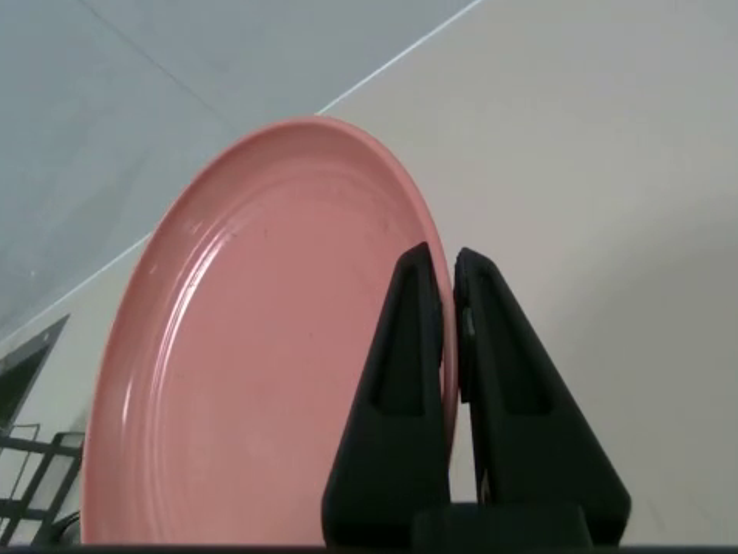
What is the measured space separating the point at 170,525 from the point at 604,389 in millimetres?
205

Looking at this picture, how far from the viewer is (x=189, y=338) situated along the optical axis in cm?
19.1

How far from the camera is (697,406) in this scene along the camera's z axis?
0.718 feet

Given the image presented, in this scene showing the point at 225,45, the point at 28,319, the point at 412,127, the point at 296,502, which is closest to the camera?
the point at 296,502

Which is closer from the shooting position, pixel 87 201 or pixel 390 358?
pixel 390 358

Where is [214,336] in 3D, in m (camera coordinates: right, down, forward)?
(-0.055, 0.021, 0.185)

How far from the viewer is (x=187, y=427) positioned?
0.181m

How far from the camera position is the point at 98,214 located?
3.180 ft

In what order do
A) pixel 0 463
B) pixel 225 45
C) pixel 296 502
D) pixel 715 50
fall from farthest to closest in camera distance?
pixel 0 463 → pixel 225 45 → pixel 715 50 → pixel 296 502

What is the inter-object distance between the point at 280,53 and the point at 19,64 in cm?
35.3

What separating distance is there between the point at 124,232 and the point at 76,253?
0.145 metres

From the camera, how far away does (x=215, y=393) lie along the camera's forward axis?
0.178 m

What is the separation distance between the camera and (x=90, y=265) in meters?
1.118

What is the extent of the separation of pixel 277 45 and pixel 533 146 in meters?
0.416

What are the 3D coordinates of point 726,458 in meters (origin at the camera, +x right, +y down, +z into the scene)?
(0.152, 0.077, 0.202)

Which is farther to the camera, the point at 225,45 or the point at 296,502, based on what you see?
the point at 225,45

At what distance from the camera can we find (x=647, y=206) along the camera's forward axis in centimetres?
28.6

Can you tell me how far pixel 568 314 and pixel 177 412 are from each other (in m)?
0.213

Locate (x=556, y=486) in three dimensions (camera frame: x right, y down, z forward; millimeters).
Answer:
(25, 28, 65)

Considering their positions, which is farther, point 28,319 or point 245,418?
point 28,319

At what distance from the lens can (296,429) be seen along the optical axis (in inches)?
6.06

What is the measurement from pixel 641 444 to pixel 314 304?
0.175 m

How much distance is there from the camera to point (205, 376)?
18.3 cm
